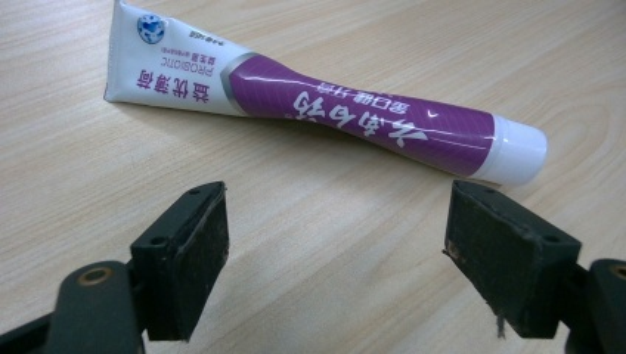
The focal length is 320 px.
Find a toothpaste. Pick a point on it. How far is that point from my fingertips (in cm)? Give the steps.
Where the fingertips would meet: at (340, 198), depth ~ 11.4 cm
Toothpaste: at (325, 117), depth ~ 13.1 cm
Ahead = object depth - fingertip depth = 13.1 - 11.4 = 1.7 cm
Right of the fingertips ~ -0.5 cm
Down from the fingertips ~ -3.2 cm
Distance = sqrt(ahead**2 + right**2 + down**2) = sqrt(1.7**2 + (-0.5)**2 + (-3.2)**2) = 3.7 cm
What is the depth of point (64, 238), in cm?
11.9
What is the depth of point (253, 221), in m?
0.130
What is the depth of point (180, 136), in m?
0.148
